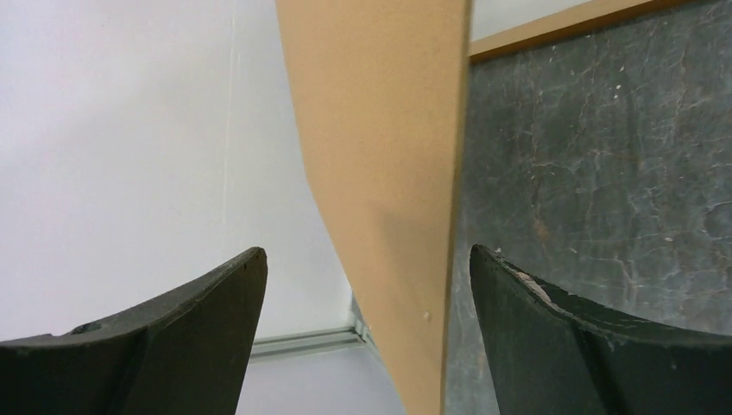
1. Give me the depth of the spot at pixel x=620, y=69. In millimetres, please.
~289 millimetres
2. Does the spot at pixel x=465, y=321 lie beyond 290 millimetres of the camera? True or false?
true
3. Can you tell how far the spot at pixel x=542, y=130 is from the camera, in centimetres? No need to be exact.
~35 centimetres
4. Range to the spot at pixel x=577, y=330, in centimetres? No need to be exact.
~7 centimetres
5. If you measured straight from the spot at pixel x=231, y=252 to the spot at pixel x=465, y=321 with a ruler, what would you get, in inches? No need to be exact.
~16 inches
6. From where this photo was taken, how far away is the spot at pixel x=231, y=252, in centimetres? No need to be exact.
~63 centimetres
